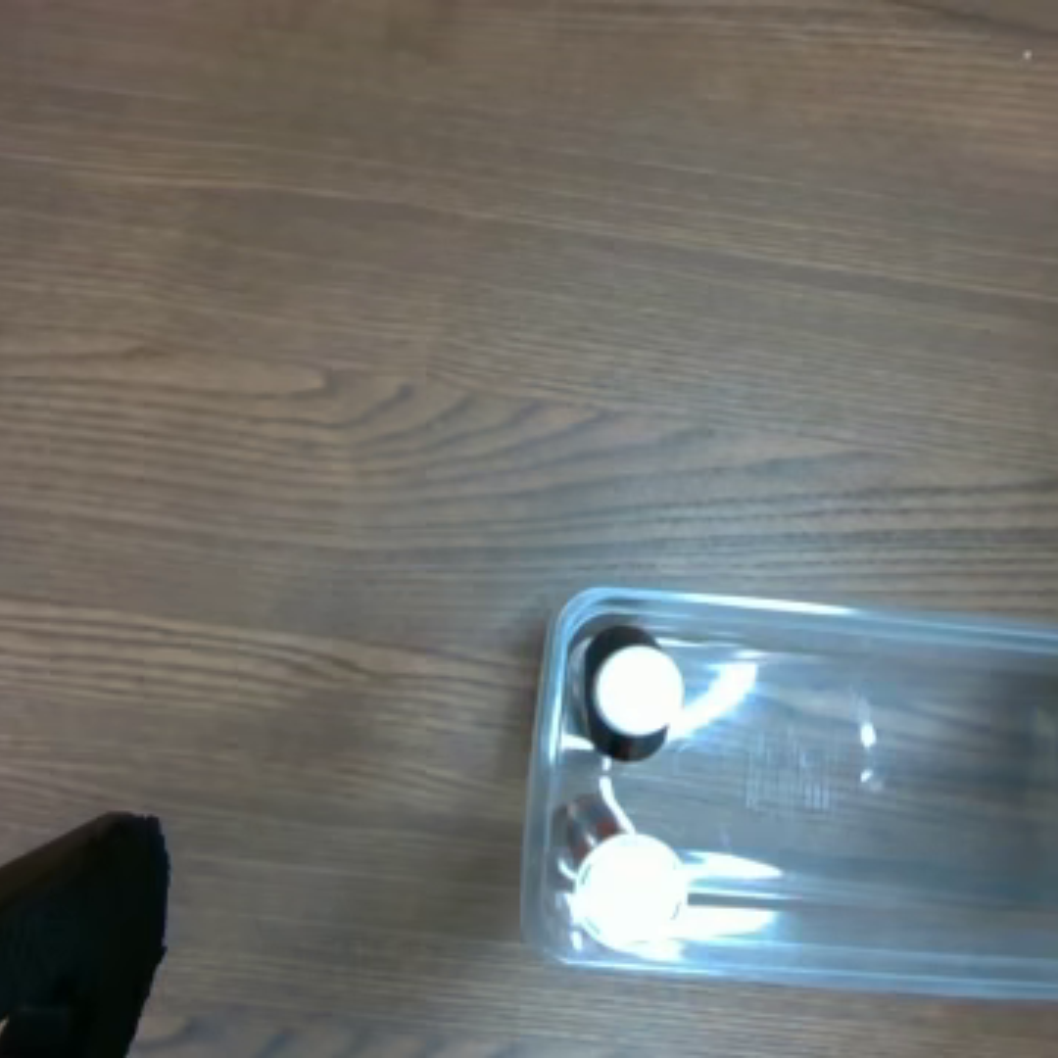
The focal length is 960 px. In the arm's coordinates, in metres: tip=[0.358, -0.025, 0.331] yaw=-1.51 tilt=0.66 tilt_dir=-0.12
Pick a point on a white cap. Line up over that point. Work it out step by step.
White cap: pixel (636, 700)
Where the gripper would land: (510, 750)
Error right in the image ≈ 0.038 m
Error up in the image ≈ 0.021 m
Image right, in the arm's axes = (cos(yaw), sin(yaw)) = (cos(-1.51), sin(-1.51)) = (0.061, -0.998)
Image up, in the arm's axes = (-sin(yaw), cos(yaw)) = (0.998, 0.061)
Move = error right × image right + error up × image up = 0.038 × (0.061, -0.998) + 0.021 × (0.998, 0.061) = (0.023, -0.037) m
New position = tip + move = (0.358, -0.025) + (0.023, -0.037) = (0.381, -0.062) m
Distance to move = √(0.023² + (-0.037)²) = 0.044 m
Lined up before the move (within 0.02 m)? 0.044 ≥ 0.02, so no
